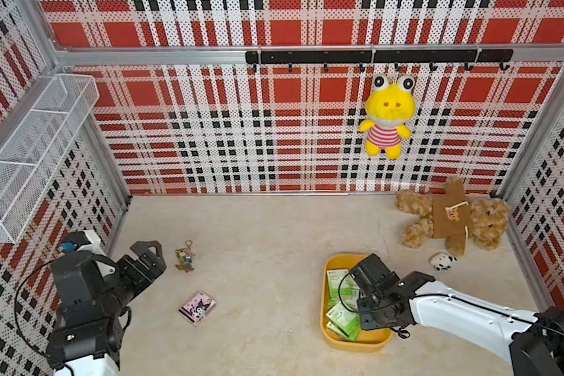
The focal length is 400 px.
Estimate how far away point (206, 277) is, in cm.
105.7
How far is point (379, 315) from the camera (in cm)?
74.7
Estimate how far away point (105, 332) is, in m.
0.534
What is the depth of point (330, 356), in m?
0.922
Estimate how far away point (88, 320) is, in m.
0.566
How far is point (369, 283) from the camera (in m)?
0.739
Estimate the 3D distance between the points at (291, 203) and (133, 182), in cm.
49.7
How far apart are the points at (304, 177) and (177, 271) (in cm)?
48.1
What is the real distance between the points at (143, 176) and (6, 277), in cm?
52.8
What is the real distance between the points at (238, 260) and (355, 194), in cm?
43.7
